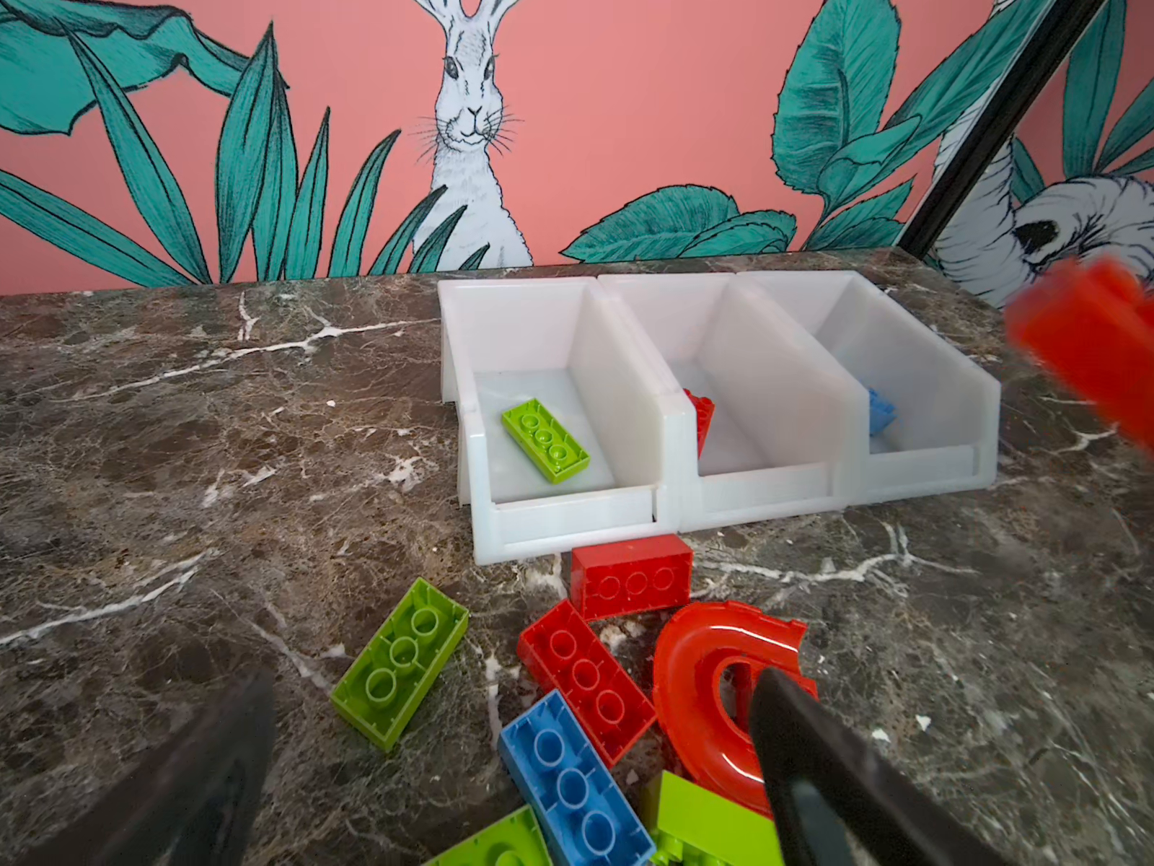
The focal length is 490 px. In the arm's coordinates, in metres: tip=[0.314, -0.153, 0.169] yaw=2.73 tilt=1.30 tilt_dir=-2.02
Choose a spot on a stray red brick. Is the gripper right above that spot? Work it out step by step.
Stray red brick: pixel (631, 578)
Where the gripper would land: (463, 846)
Gap right in the picture ≈ 0.084 m
Gap up in the picture ≈ 0.103 m
Picture right, in the arm's axes = (cos(yaw), sin(yaw)) = (cos(2.73), sin(2.73)) = (-0.916, 0.400)
Picture up, in the arm's axes = (-sin(yaw), cos(yaw)) = (-0.400, -0.916)
Move = gap right · picture right + gap up · picture up = 0.084 · (-0.916, 0.400) + 0.103 · (-0.400, -0.916) = (-0.118, -0.061) m
Target = tip + move = (0.314, -0.153) + (-0.118, -0.061) = (0.196, -0.214) m
Length of the move = √((-0.118)² + (-0.061)²) = 0.133 m
Lined up (within 0.02 m)? 0.133 ≥ 0.02, so no
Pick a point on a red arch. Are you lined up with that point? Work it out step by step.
Red arch: pixel (705, 675)
Where the gripper would land: (463, 846)
Gap right in the picture ≈ 0.116 m
Gap up in the picture ≈ 0.062 m
Picture right, in the arm's axes = (cos(yaw), sin(yaw)) = (cos(2.73), sin(2.73)) = (-0.916, 0.400)
Picture up, in the arm's axes = (-sin(yaw), cos(yaw)) = (-0.400, -0.916)
Move = gap right · picture right + gap up · picture up = 0.116 · (-0.916, 0.400) + 0.062 · (-0.400, -0.916) = (-0.131, -0.010) m
Target = tip + move = (0.314, -0.153) + (-0.131, -0.010) = (0.183, -0.163) m
Length of the move = √((-0.131)² + (-0.010)²) = 0.131 m
Lined up (within 0.02 m)? 0.131 ≥ 0.02, so no
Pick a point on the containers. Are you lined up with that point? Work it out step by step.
Containers: pixel (764, 491)
Where the gripper would land: (463, 846)
Gap right in the picture ≈ 0.172 m
Gap up in the picture ≈ 0.151 m
Picture right, in the arm's axes = (cos(yaw), sin(yaw)) = (cos(2.73), sin(2.73)) = (-0.916, 0.400)
Picture up, in the arm's axes = (-sin(yaw), cos(yaw)) = (-0.400, -0.916)
Move = gap right · picture right + gap up · picture up = 0.172 · (-0.916, 0.400) + 0.151 · (-0.400, -0.916) = (-0.218, -0.070) m
Target = tip + move = (0.314, -0.153) + (-0.218, -0.070) = (0.096, -0.223) m
Length of the move = √((-0.218)² + (-0.070)²) = 0.229 m
Lined up (within 0.02 m)? 0.229 ≥ 0.02, so no
